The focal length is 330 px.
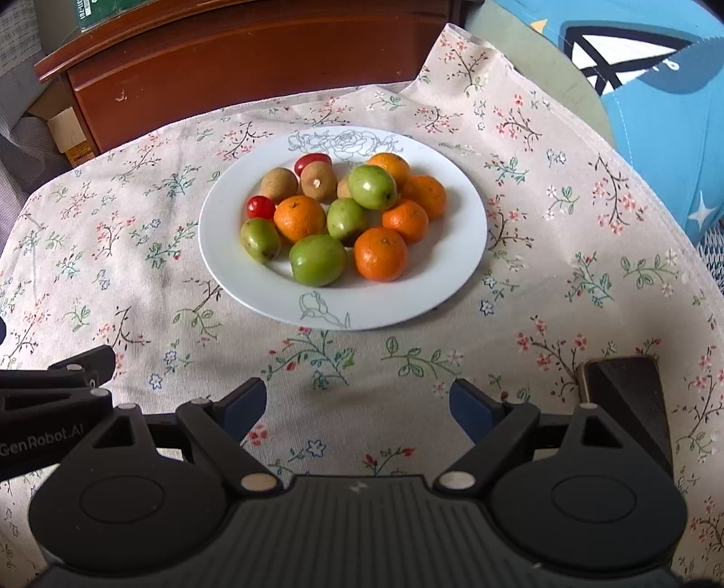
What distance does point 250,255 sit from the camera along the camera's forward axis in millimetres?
202

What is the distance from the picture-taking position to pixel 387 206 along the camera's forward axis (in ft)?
0.642

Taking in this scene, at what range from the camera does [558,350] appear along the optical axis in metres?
0.182

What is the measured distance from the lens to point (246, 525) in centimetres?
4.4

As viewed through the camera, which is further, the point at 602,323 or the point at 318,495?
the point at 602,323

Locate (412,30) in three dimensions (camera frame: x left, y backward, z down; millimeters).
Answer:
(-60, -270, -295)

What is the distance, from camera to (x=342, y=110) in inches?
12.64

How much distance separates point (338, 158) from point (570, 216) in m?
0.197

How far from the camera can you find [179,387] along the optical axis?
0.168 meters

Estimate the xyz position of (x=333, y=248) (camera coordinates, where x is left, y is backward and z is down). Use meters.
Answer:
(0.013, -0.184, -0.031)

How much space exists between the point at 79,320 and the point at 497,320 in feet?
0.960

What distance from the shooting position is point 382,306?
18.5 cm

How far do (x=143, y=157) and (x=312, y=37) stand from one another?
0.219 metres

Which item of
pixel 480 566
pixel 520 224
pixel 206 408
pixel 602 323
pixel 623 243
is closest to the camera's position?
pixel 480 566

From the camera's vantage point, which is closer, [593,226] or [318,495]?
[318,495]

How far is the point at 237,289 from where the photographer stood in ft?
0.608

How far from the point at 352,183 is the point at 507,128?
0.174 metres

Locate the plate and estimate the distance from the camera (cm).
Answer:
(453,281), 19.3 cm
